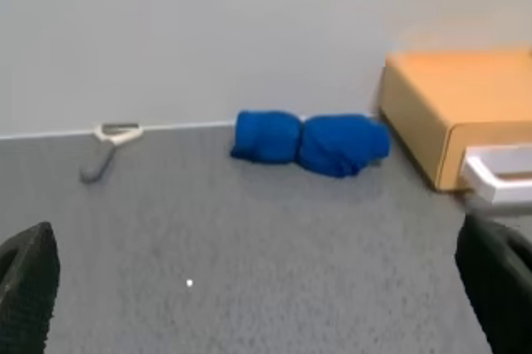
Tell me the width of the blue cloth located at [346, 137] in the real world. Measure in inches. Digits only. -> 3.8
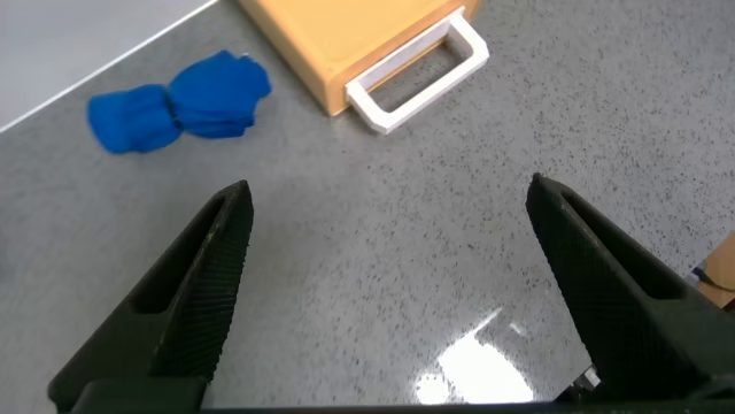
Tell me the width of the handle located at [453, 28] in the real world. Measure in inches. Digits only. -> 2.4
